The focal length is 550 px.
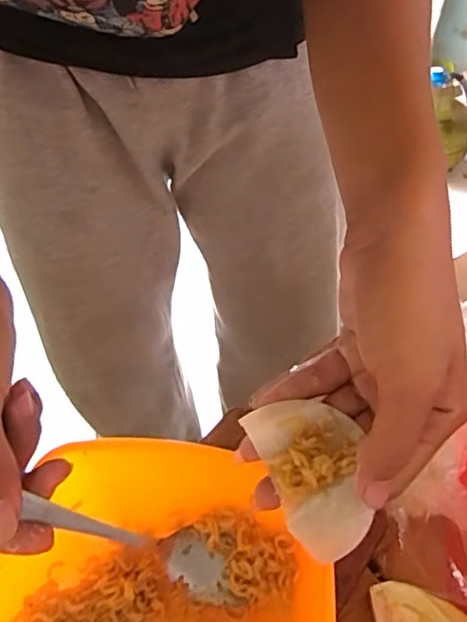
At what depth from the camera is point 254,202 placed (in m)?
0.536

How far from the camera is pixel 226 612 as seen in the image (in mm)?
331

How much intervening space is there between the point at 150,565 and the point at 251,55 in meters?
0.373

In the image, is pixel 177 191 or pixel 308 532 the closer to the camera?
pixel 308 532

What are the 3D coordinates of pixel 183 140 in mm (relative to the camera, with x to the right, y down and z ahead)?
(-45, -158, 492)

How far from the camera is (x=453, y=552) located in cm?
33.9

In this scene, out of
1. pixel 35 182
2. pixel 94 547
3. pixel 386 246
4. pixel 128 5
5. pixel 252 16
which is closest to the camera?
pixel 386 246

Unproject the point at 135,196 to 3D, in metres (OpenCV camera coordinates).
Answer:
(-0.096, -0.116, 0.542)

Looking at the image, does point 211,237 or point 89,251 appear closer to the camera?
point 89,251

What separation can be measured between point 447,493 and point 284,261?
32.1 cm

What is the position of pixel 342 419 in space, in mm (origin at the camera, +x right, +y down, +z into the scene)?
(57, 54, 288)

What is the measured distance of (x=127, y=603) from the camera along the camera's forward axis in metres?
0.328

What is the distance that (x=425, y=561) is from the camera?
340mm

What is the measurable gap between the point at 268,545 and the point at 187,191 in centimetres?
36.6

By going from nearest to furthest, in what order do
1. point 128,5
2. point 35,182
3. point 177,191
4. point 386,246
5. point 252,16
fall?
point 386,246 → point 128,5 → point 252,16 → point 35,182 → point 177,191

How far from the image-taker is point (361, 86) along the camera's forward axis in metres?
0.301

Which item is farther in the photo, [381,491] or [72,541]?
[72,541]

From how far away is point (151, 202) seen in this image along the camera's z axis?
1.836ft

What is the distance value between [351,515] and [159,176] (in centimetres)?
38.5

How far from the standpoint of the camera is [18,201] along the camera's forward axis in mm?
515

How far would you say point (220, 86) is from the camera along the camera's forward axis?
1.511 ft

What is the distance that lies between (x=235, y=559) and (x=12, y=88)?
1.294 feet

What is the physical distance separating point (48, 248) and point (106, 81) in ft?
0.558
